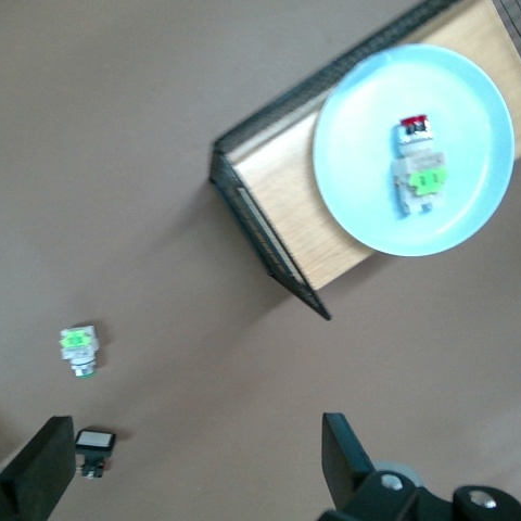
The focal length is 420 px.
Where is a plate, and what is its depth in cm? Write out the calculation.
Pixel: (403, 81)
Opposite edges: (414, 45), (414, 255)
Size in pixels = 255 - 45 = 210 px
Physical size ~ 18.5 cm
Distance from the camera = focal length * physical size / size in pixels = 420 * 18.5 / 210 = 37.0 cm
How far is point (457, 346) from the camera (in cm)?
59.1
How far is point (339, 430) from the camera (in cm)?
13.4
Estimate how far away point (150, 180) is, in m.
0.535
